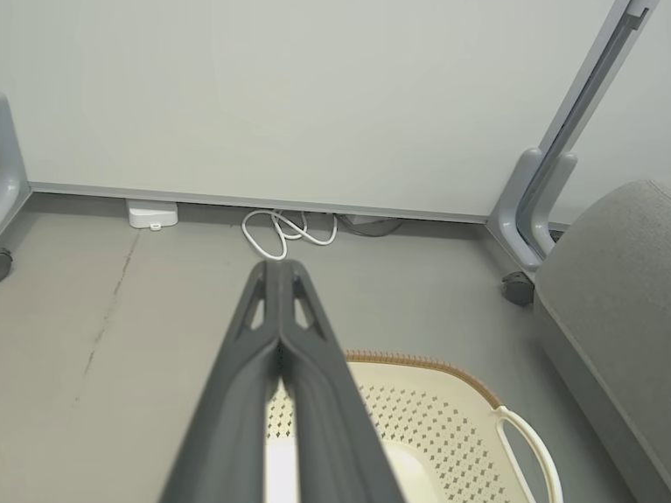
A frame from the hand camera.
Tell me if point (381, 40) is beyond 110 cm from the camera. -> no
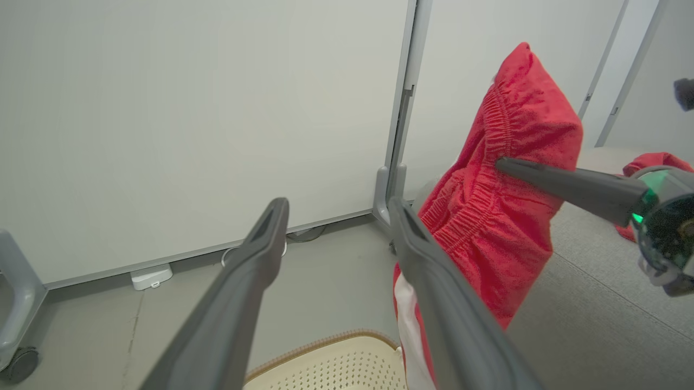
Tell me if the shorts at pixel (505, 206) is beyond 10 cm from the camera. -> yes
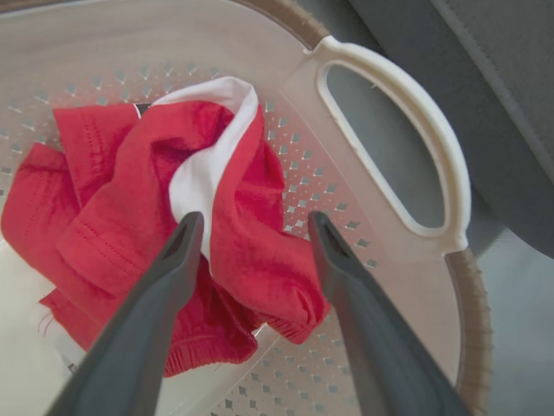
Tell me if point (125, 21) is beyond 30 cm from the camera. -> no
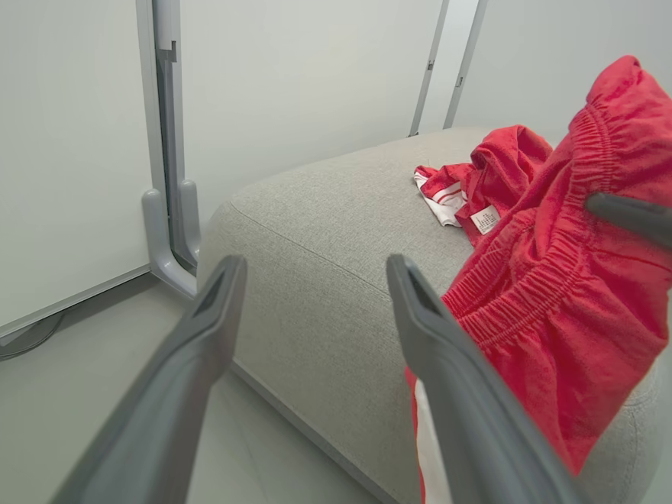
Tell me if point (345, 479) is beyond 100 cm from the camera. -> no
